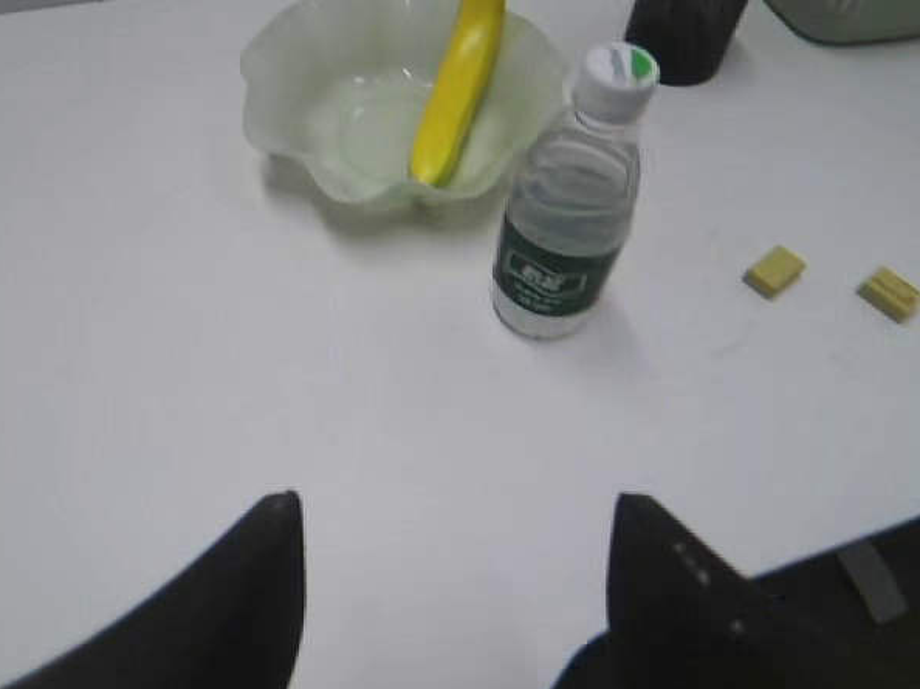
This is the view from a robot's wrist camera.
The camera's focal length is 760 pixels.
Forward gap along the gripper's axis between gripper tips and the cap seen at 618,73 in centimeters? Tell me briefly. About 23.0 centimetres along the axis.
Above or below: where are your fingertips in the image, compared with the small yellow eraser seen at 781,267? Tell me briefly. The fingertips appear below the small yellow eraser seen at 781,267 in the image.
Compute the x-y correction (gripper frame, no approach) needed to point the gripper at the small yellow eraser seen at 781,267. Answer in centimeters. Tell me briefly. Shift 20.4 centimetres to the right and 4.8 centimetres down.
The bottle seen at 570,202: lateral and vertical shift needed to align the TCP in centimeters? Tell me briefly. Translate 5.6 centimetres to the right and 1.1 centimetres up.
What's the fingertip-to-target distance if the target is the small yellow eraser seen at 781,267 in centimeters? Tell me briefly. My estimate: 41.1 centimetres.
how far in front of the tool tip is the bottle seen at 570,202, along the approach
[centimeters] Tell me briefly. Something like 25.2 centimetres.
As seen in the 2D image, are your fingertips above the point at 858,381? No.
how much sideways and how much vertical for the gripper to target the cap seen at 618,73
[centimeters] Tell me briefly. Shift 6.9 centimetres to the right and 6.7 centimetres up.
